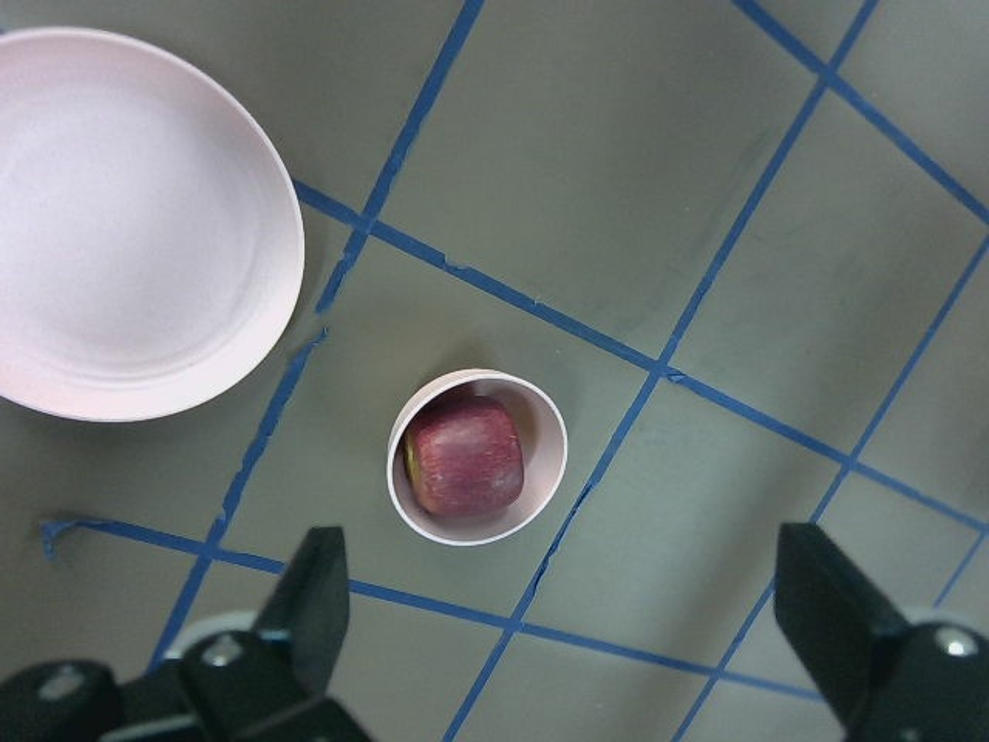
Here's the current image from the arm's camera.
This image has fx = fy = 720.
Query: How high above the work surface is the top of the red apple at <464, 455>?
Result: About 0.065 meters.
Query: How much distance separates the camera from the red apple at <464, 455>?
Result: About 0.442 meters.
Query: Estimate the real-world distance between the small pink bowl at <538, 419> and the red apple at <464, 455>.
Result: About 0.066 meters.
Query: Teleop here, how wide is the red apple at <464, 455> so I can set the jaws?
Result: About 0.073 meters.
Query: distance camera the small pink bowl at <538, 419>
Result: About 0.484 meters.
